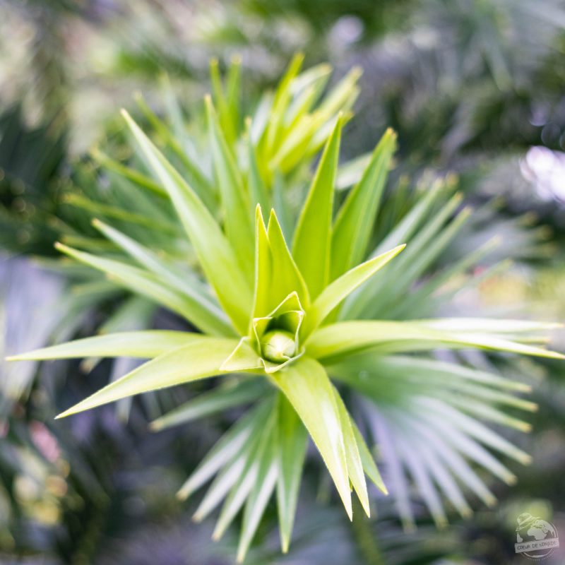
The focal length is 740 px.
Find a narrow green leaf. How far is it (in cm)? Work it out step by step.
Location: (202, 236)
Opposite edges: (126, 114), (246, 330)
Apparent span = sqrt((246 - 126)**2 + (330 - 114)**2) = 247 px
True span ~ 5.0 cm
Depth = focal length * true span / apparent span = 740 * 5.0 / 247 = 15.0 cm
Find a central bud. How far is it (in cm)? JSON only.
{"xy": [278, 346], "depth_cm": 14.5}
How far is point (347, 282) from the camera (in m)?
0.137
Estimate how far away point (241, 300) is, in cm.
15.3
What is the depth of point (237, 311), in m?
0.154
